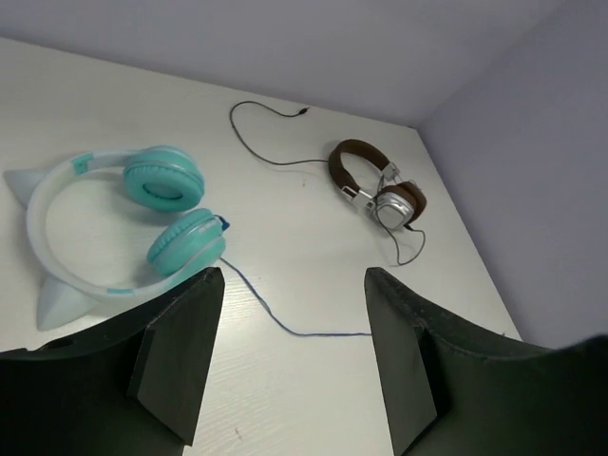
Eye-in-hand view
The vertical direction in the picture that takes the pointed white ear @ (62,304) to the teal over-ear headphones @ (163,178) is up.
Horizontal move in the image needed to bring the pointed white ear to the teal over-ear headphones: right.
